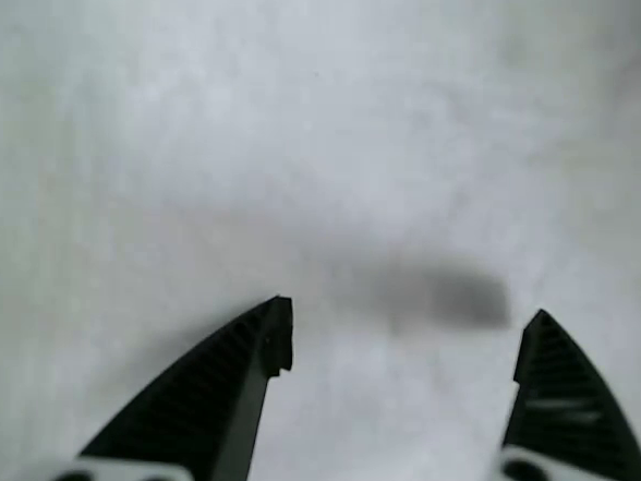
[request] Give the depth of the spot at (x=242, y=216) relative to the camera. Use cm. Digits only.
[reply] 12.7
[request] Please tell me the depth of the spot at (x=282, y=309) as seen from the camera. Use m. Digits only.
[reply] 0.125
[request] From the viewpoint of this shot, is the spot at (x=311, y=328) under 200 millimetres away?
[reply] yep
